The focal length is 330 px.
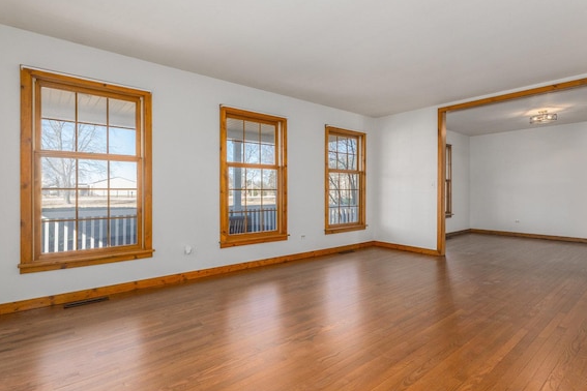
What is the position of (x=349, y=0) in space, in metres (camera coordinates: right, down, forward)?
(0.47, -1.64, 2.76)

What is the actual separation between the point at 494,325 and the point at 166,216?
3.83 metres

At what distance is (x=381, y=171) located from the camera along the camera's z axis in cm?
726

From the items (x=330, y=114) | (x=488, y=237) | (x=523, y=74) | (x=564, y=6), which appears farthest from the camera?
(x=488, y=237)

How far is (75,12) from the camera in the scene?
3.03m

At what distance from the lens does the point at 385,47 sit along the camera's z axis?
3.65 metres

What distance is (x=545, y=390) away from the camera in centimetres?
201

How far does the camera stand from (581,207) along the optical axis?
7687mm

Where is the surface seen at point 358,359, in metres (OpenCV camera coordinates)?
(0.47, 1.17, 2.38)

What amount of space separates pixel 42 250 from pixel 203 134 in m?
2.30

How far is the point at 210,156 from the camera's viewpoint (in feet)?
15.6

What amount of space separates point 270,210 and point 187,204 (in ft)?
4.97

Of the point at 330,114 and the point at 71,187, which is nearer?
the point at 71,187

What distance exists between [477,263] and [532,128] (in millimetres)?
5011

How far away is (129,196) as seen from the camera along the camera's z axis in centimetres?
416

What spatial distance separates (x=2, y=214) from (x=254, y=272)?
2.96 metres

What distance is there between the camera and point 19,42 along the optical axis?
11.0 feet

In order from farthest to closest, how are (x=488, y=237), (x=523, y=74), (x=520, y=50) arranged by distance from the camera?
(x=488, y=237) → (x=523, y=74) → (x=520, y=50)

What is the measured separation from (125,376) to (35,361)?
76 centimetres

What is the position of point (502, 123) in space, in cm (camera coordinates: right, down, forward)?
(498, -171, 781)

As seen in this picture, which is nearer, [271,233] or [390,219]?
[271,233]

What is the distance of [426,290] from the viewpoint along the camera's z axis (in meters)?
4.03
